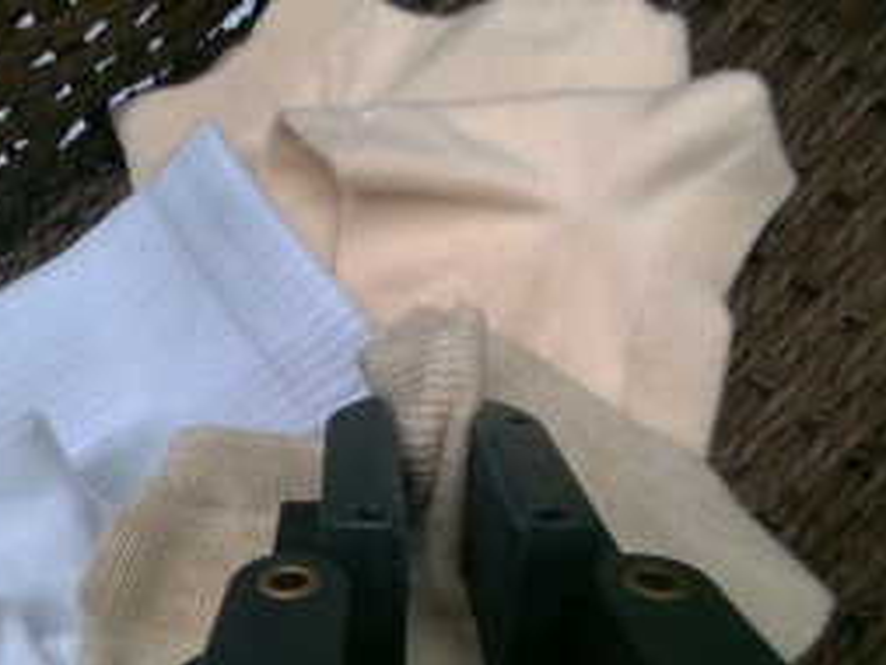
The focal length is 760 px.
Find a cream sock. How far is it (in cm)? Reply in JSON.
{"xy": [635, 477], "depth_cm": 10.9}
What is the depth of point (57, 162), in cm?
17.2
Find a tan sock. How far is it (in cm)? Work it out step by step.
Pixel: (565, 208)
Endpoints: (281, 118), (737, 267)
Span in the image = √((737 − 281)² + (267 − 118)²) = 480 px
Actual span ≈ 9.1 cm
Distance = focal length × actual span ÷ span in the image = 760 × 9.1 ÷ 480 = 14.4 cm
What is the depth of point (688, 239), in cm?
14.4
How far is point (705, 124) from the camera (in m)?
0.143
